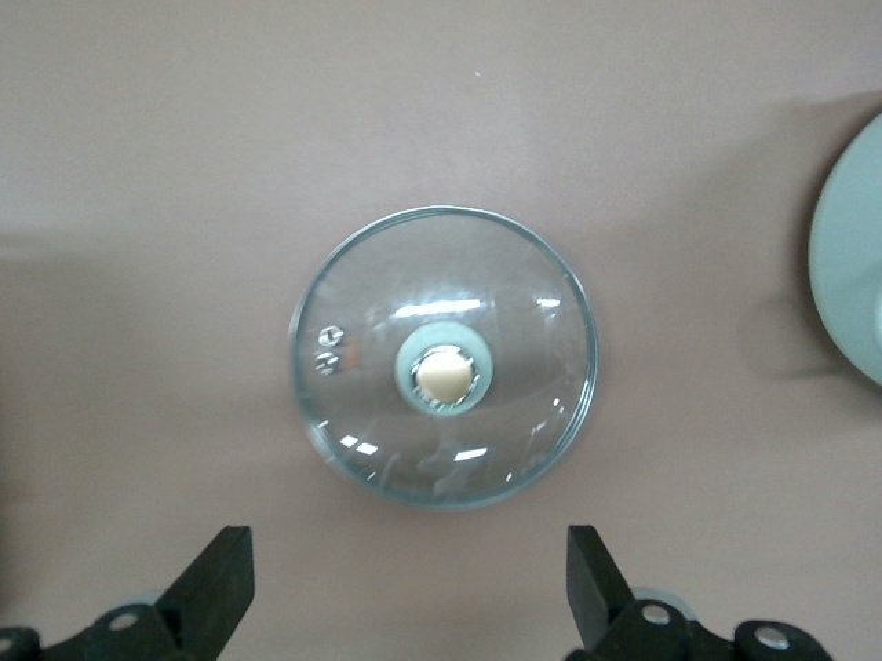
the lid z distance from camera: 41.4 centimetres
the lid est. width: 24.1 centimetres
